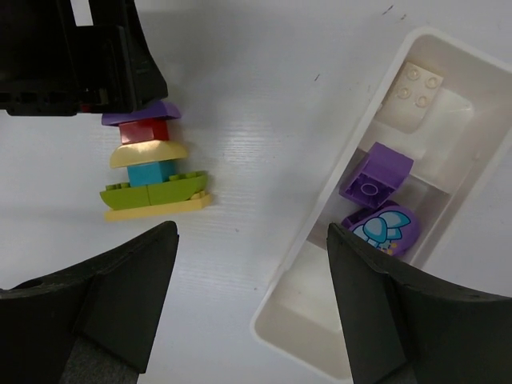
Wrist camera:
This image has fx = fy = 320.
On the horizontal axis of the image, the long white divided tray @ [456, 142] is positioned relative to the gripper on the right.
Which way the long white divided tray @ [456, 142] moves to reach the blue brick @ [155, 172], left or right in the image: left.
If the robot picked up the purple brick @ [381, 172], it would carry it to the blue brick @ [155, 172] by moving it to the left in the frame.
